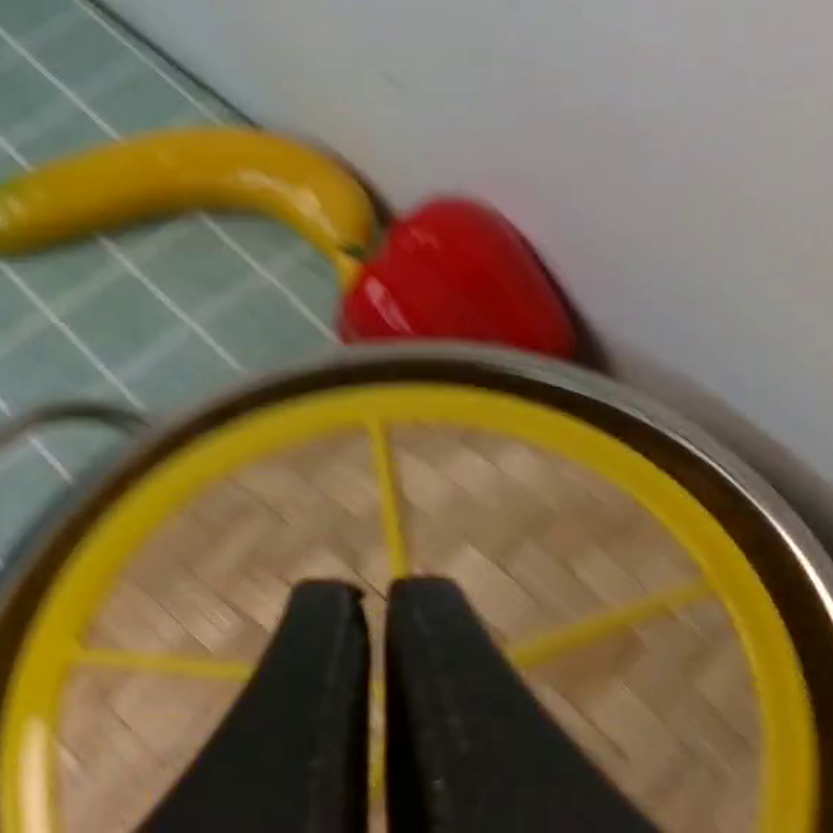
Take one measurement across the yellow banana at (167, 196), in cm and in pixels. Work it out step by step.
Physical size ≈ 16.0 cm
Edge pixels: (0, 184), (373, 212)
Apparent size = sqrt((373 - 0)^2 + (212 - 184)^2) = 374 px
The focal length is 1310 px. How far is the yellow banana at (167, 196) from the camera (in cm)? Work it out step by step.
Distance = focal length * physical size / apparent size = 1310 * 16.0 / 374 = 56.0 cm
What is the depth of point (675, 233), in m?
0.403
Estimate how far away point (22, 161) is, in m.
0.604
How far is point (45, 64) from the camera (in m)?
0.636
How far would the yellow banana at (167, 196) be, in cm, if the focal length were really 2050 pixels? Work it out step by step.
Distance = focal length * physical size / apparent size = 2050 * 16.0 / 374 = 87.7 cm
